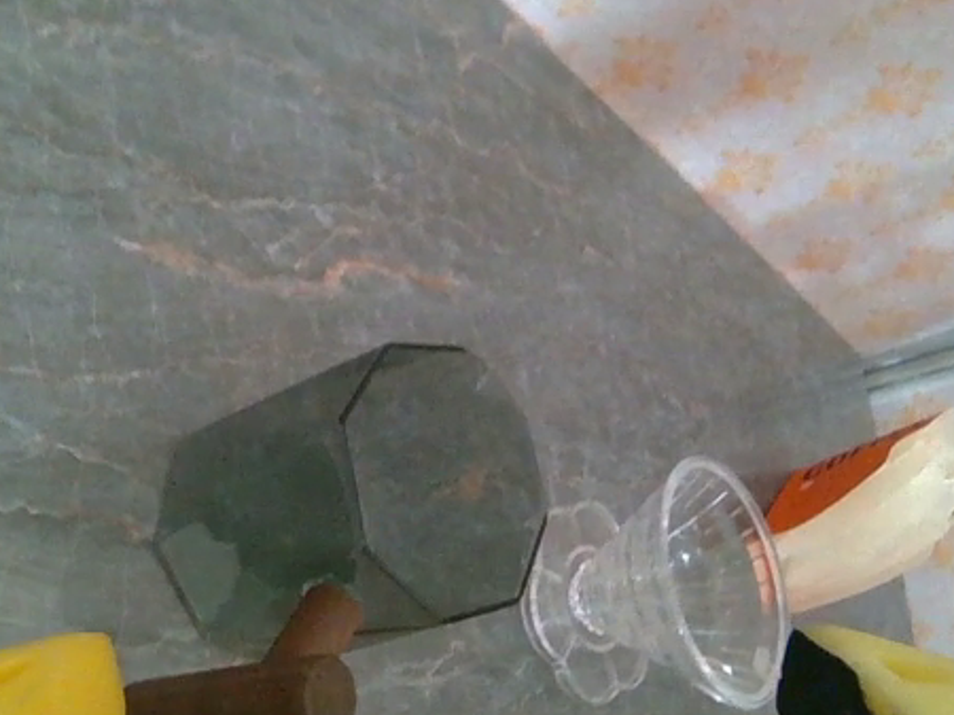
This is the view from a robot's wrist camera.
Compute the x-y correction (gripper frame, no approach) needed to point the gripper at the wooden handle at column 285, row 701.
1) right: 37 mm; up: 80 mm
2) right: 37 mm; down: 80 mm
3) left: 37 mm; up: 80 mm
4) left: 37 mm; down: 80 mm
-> 4) left: 37 mm; down: 80 mm
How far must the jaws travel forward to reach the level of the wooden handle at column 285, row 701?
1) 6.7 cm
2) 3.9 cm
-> 1) 6.7 cm
